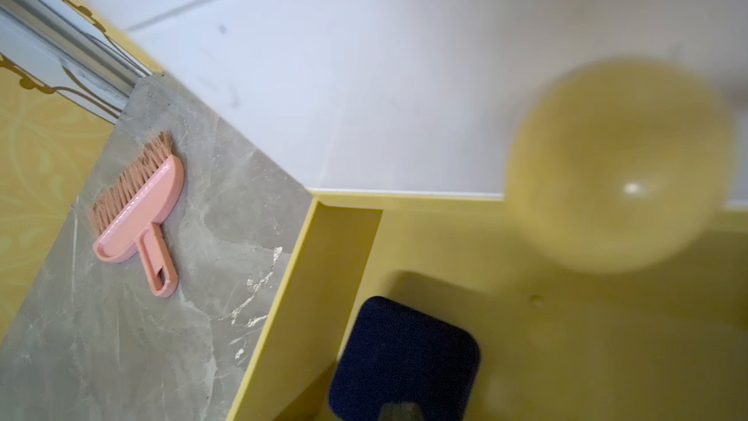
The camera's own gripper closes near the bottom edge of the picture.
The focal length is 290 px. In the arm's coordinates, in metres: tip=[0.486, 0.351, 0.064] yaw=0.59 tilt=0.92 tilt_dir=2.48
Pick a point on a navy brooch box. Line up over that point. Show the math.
Navy brooch box: pixel (402, 351)
Going straight down, the gripper lands at: (420, 412)
Gap right in the picture ~ -0.007 m
Gap up in the picture ~ 0.023 m
Picture right, in the arm's axes = (cos(yaw), sin(yaw)) = (cos(0.59), sin(0.59)) = (0.831, 0.556)
Picture up, in the arm's axes = (-sin(yaw), cos(yaw)) = (-0.556, 0.831)
Move = gap right * picture right + gap up * picture up = -0.007 * (0.831, 0.556) + 0.023 * (-0.556, 0.831) = (-0.019, 0.015) m
Goal = tip + move = (0.486, 0.351) + (-0.019, 0.015) = (0.467, 0.366) m
Distance to move = sqrt((-0.019)**2 + 0.015**2) = 0.024 m
Already lined up (within 0.02 m)? 0.024 >= 0.02, so no
